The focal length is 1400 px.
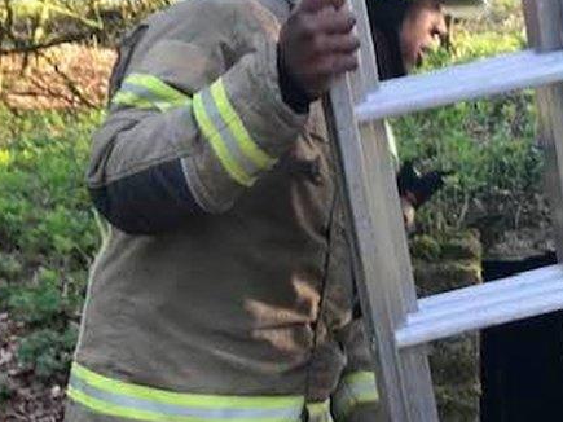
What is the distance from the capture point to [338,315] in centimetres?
282

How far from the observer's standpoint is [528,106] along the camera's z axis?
5.93 meters

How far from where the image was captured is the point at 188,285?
100 inches

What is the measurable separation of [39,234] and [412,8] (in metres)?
3.54

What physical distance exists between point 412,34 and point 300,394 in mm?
728

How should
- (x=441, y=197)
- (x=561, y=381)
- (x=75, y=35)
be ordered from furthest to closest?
(x=75, y=35)
(x=561, y=381)
(x=441, y=197)

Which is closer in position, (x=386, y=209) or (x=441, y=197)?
(x=386, y=209)

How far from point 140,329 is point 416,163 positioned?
9.07 feet

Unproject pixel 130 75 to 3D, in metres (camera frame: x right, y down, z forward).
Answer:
(-0.26, -0.24, 2.47)

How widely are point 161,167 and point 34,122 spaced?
6036mm

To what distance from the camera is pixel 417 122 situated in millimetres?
5772

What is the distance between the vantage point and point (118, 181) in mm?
2315

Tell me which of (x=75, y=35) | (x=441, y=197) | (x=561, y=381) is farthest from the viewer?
(x=75, y=35)

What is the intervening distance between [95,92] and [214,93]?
6552 millimetres

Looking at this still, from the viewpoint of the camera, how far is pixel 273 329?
2649 millimetres

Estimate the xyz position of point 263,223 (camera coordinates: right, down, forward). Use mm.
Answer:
(-33, 23, 2603)

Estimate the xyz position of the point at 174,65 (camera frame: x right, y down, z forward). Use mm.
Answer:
(-185, -252, 2435)

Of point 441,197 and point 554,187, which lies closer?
point 554,187

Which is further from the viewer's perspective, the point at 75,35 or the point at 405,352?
the point at 75,35

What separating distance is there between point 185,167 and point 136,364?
49 centimetres

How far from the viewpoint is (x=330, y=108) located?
2.17 metres

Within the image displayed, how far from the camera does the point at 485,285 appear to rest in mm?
2429

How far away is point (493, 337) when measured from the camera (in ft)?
19.5
